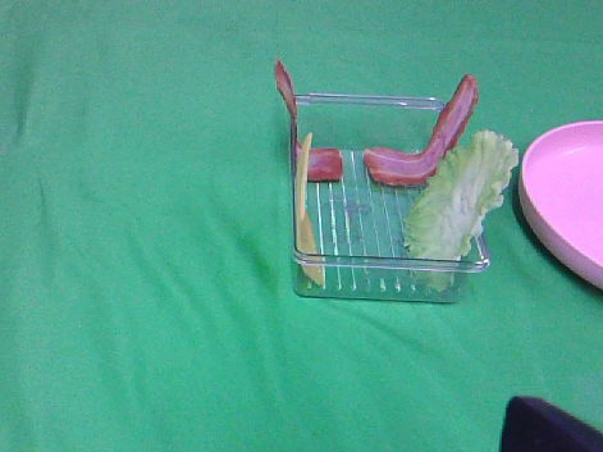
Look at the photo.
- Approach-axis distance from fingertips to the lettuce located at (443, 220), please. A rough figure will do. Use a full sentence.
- Looking down the gripper's axis, the fingertips are behind the lettuce located at (443, 220) by 35 centimetres.
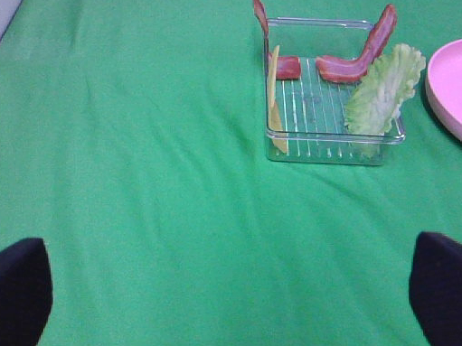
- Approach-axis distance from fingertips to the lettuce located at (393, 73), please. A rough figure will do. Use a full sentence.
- Looking down the gripper's axis, the fingertips are behind the lettuce located at (393, 73) by 35 centimetres.
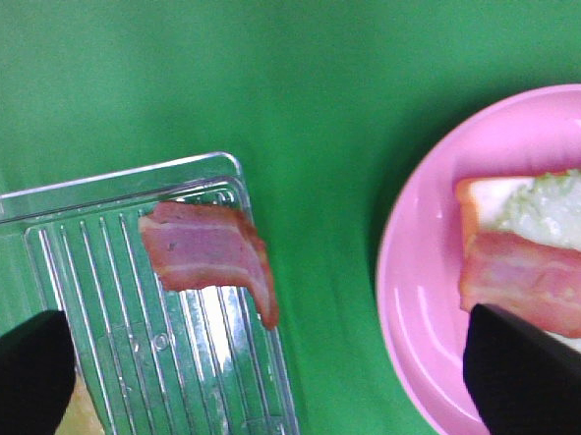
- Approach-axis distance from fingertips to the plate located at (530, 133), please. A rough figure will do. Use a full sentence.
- Looking down the gripper's axis, the fingertips are behind the plate located at (530, 133) by 16 centimetres.
